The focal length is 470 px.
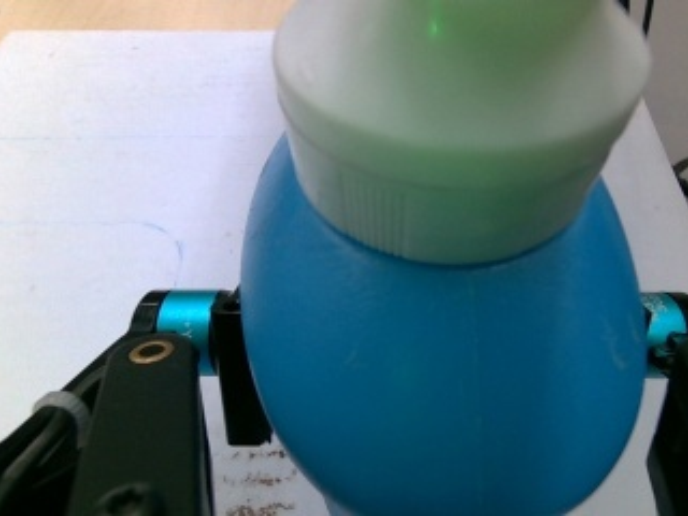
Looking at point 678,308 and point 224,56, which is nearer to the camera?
point 678,308

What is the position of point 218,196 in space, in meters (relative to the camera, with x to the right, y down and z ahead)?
(-0.079, -0.039, 0.298)

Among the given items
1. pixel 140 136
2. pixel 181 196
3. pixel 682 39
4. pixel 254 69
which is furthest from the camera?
pixel 682 39

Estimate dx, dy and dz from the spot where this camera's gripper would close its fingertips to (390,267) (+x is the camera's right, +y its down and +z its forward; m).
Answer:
(-0.009, -0.006, -0.046)

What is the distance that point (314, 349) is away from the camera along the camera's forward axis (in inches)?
2.71

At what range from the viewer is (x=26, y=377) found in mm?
242

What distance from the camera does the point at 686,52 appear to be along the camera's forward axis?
5.073 feet

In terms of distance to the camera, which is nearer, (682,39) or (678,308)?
(678,308)

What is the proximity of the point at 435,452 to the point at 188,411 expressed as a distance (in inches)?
1.31

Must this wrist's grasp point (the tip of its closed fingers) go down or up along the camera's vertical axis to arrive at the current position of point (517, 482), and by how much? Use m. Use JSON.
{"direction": "down", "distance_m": 0.024}

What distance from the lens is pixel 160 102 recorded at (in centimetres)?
34.9

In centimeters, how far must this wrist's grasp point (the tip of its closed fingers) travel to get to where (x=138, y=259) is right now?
21.2

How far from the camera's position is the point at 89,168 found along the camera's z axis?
1.039 ft

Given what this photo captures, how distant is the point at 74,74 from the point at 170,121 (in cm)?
10.4

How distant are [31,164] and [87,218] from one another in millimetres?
69

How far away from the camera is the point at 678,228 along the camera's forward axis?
0.882 feet

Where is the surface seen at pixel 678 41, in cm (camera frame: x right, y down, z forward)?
(118.5, -76.6, 158.1)

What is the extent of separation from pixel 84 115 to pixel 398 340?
36.0 centimetres

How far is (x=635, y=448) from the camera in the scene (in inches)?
8.07

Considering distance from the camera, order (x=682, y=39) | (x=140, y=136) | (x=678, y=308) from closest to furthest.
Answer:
(x=678, y=308) < (x=140, y=136) < (x=682, y=39)

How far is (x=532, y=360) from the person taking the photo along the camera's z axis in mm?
65

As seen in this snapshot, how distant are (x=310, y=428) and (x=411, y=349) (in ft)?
0.06

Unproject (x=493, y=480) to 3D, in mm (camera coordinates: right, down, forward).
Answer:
(21, 31, 63)

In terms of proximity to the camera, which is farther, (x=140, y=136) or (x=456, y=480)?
(x=140, y=136)

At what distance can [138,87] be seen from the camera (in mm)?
360

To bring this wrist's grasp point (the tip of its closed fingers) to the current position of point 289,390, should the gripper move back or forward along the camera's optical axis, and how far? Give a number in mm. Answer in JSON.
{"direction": "back", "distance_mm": 42}

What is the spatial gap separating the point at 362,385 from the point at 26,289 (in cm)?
27.2
